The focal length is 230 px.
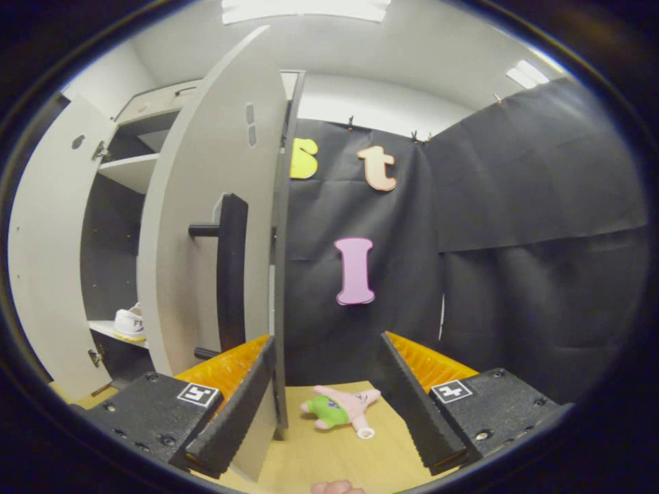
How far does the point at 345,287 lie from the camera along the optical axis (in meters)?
0.863

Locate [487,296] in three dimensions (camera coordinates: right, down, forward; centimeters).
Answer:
(65.5, 22.5, 71.6)

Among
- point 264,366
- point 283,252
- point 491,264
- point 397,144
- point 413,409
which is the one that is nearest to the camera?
point 413,409

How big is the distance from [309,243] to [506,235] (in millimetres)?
792

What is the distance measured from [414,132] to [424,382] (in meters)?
1.441

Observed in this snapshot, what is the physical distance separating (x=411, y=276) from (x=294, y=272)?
0.520 meters

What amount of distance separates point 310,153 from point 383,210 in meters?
0.458

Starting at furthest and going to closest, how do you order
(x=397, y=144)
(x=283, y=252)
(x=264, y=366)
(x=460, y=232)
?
(x=397, y=144) → (x=460, y=232) → (x=283, y=252) → (x=264, y=366)

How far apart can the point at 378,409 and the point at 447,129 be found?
148.0 centimetres

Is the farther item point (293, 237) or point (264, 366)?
point (293, 237)

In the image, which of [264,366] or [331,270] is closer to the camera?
[264,366]

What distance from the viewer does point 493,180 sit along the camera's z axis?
2.228 ft

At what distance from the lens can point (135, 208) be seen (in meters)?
0.506

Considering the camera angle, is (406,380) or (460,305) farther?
(460,305)

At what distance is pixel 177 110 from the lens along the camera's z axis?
13.50 inches

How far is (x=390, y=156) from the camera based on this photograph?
105.7 centimetres

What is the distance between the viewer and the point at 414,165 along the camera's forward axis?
1065 mm

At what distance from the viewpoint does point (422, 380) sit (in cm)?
8.5

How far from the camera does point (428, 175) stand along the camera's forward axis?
1.040 meters

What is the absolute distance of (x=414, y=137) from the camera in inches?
43.85

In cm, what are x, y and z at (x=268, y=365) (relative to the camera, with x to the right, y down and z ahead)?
(-4.0, 8.9, 12.3)

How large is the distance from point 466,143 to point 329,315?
3.590 ft

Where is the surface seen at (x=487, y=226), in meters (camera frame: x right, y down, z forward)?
(0.645, -0.101, 0.731)
